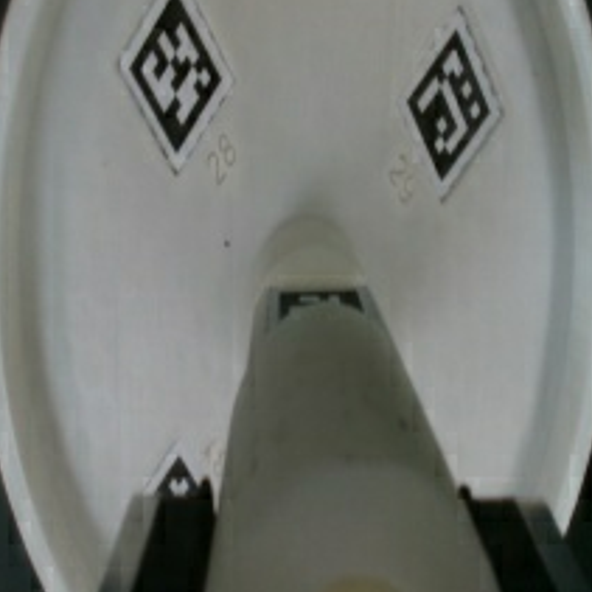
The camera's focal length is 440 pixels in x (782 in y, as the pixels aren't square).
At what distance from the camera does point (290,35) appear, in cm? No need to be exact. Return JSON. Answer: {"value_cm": 16}
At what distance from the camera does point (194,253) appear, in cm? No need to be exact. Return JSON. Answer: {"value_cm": 17}
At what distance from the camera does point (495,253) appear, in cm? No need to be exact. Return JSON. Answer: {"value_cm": 17}
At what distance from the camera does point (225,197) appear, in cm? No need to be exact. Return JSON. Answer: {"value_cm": 16}
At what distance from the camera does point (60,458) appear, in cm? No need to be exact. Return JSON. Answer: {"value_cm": 17}
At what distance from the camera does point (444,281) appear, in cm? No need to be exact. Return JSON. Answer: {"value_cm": 17}
